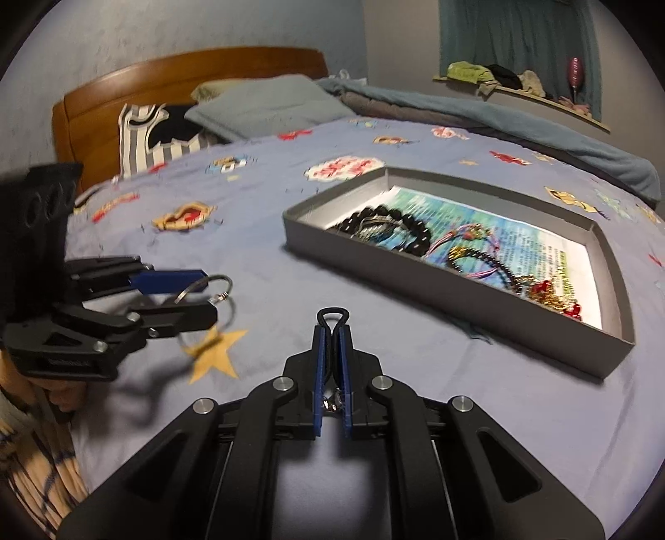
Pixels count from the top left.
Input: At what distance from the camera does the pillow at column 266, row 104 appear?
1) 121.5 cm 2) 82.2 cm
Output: 2
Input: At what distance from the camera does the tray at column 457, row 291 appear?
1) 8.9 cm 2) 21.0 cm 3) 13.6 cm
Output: 3
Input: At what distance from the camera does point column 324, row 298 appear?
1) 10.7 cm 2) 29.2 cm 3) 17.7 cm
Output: 3
